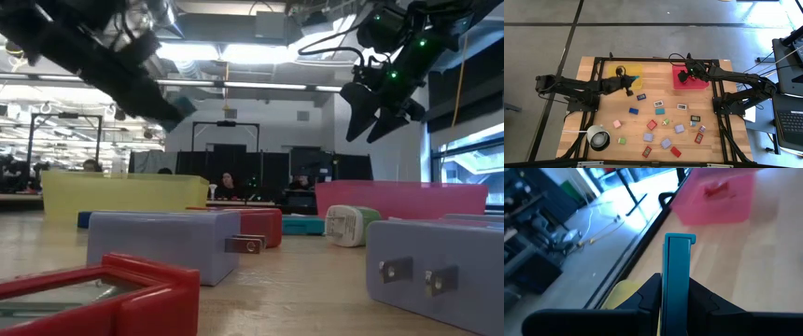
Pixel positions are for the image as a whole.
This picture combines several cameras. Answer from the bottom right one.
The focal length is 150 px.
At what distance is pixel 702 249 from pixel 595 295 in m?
1.637

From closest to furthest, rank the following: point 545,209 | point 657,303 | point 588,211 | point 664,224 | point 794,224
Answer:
point 657,303
point 794,224
point 664,224
point 545,209
point 588,211

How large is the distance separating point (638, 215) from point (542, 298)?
6.277ft

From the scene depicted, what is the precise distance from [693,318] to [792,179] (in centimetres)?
47.9

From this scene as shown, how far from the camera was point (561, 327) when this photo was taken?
0.119 ft

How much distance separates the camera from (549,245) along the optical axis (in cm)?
283.9

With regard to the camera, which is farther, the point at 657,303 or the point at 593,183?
the point at 593,183

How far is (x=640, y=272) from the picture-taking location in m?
0.377

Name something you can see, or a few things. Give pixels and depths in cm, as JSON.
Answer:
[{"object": "teal block", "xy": [676, 271], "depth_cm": 8.1}]

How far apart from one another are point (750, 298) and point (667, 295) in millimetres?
210

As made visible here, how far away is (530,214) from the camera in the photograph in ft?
8.149

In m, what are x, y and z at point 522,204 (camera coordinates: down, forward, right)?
(-0.790, 2.437, -2.158)

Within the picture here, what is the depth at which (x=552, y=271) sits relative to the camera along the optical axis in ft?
7.589

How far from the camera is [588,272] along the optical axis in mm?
2113

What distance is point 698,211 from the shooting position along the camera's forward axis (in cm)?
36.5

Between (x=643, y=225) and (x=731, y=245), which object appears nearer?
(x=731, y=245)

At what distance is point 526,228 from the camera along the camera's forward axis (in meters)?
2.529

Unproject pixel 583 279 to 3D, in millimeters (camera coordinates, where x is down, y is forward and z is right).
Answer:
(352, 2020, -956)
